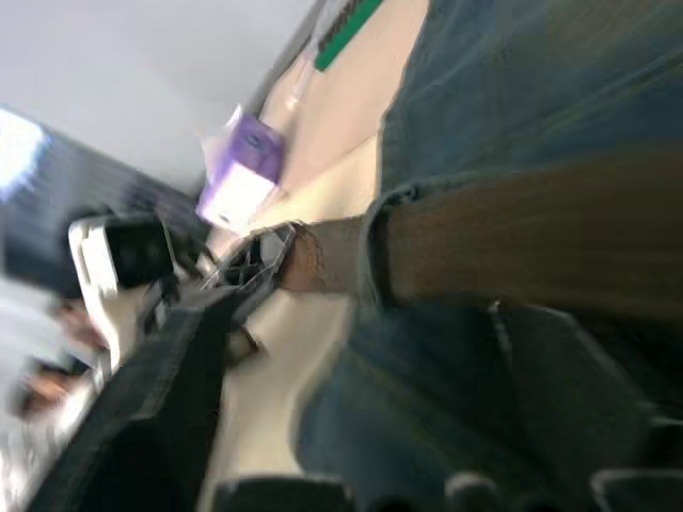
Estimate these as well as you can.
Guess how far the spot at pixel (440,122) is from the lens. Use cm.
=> It's 21.4 cm away.
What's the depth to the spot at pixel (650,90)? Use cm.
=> The depth is 11.4 cm.
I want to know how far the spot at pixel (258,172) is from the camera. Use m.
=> The camera is 0.480 m from the spot at pixel (258,172).
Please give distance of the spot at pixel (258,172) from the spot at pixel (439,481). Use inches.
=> Just about 16.2 in.
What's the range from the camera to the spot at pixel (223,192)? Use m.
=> Maybe 0.493 m.
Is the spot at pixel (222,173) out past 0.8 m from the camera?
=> No.
